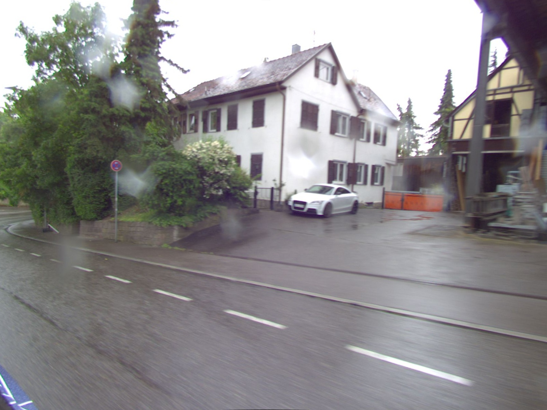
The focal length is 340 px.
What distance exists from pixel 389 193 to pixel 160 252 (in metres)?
16.6

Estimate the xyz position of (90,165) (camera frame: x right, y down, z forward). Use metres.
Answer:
(-8.77, -1.86, 16.23)

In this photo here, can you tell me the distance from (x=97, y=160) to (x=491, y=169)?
27233mm

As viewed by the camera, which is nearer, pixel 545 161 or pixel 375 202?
pixel 545 161

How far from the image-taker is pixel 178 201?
11.6 m

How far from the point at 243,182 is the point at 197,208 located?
2.28 metres

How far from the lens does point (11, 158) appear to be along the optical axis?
18.1m

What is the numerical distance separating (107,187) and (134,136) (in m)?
2.54

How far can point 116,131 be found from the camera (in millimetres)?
14255

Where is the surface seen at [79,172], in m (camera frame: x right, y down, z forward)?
(-8.84, -1.45, 15.36)

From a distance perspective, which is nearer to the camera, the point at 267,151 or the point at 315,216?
the point at 315,216

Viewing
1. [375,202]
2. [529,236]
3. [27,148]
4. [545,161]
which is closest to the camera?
[529,236]

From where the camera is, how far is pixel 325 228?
11.3 meters

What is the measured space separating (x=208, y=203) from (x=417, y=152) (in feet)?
96.2

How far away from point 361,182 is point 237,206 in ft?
33.0

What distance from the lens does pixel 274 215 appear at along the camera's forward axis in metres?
14.1

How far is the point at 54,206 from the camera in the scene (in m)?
18.6

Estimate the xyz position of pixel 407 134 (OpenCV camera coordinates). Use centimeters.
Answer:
(1427, -736, 3662)

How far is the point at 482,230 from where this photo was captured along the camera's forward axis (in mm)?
9906

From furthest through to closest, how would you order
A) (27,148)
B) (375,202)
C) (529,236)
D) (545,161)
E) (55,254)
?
(375,202), (545,161), (27,148), (55,254), (529,236)

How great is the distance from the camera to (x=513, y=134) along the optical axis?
59.8 feet

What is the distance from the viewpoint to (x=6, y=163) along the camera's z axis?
18.4 m

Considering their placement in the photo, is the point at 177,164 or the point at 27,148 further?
the point at 27,148
